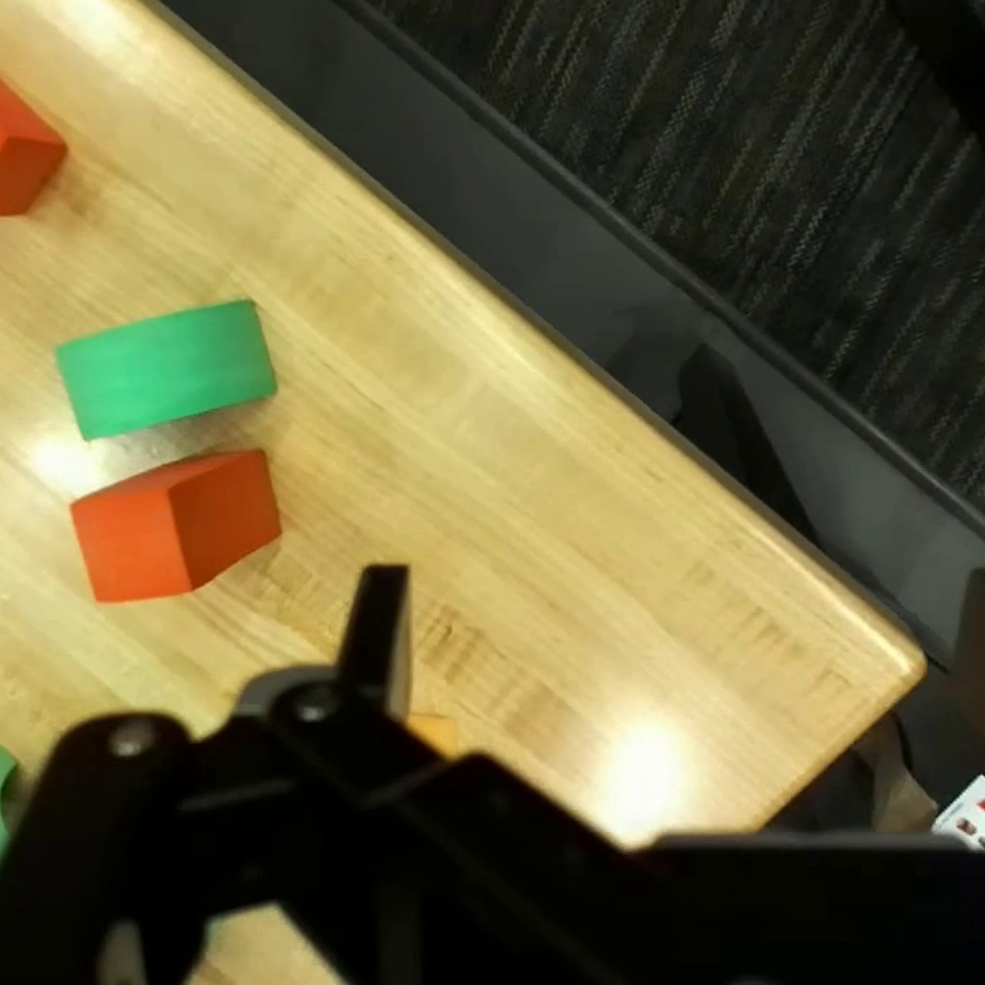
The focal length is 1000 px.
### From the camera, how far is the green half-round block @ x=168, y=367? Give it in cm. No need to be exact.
I'd estimate 36 cm.

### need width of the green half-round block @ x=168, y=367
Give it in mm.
Just about 36 mm.

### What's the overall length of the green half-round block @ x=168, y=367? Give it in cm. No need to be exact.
7 cm or so.

